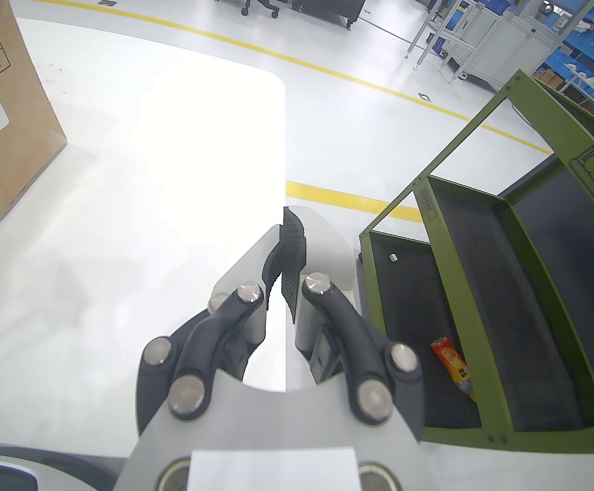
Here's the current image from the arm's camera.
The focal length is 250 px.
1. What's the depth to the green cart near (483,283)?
67.1 cm
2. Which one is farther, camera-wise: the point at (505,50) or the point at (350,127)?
The point at (505,50)
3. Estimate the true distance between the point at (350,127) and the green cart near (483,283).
138.1 cm
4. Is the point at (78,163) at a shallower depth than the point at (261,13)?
Yep
